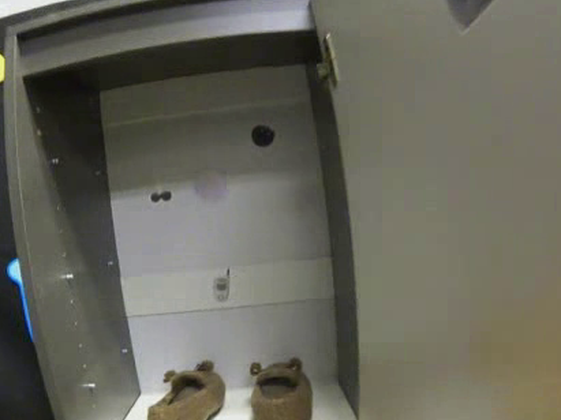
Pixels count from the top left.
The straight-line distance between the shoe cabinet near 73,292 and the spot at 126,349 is 20.8 cm.
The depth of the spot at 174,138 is 72.5 cm.
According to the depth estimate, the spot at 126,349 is 65.6 cm from the camera.
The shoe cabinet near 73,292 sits 50.4 cm from the camera.
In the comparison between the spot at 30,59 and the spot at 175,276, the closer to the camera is the spot at 30,59.
